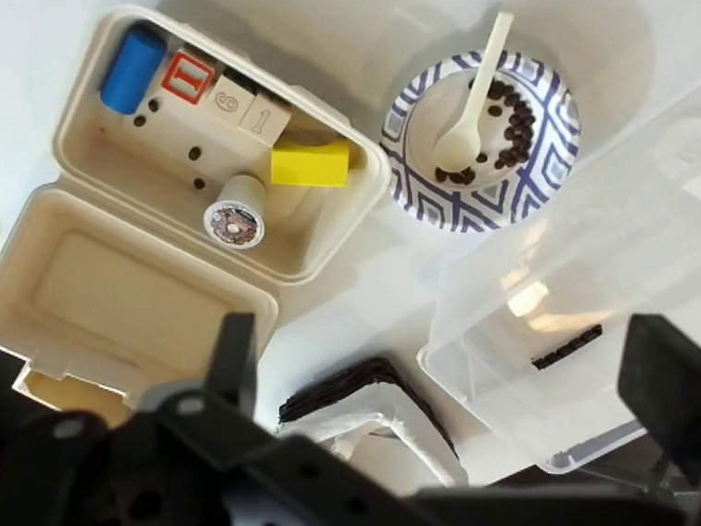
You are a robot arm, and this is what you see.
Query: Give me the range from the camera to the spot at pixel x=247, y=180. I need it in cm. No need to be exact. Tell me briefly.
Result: 56 cm, roughly.
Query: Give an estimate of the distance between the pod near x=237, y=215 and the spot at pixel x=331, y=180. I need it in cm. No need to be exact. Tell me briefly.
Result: About 8 cm apart.
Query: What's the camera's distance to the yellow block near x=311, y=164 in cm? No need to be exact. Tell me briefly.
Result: About 53 cm.
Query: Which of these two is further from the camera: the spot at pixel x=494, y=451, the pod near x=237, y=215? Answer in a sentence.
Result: The spot at pixel x=494, y=451 is further.
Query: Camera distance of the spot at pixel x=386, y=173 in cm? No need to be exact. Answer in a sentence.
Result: It's roughly 53 cm from the lens.
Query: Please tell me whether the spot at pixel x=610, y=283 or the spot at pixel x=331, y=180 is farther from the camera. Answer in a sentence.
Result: The farther one is the spot at pixel x=610, y=283.
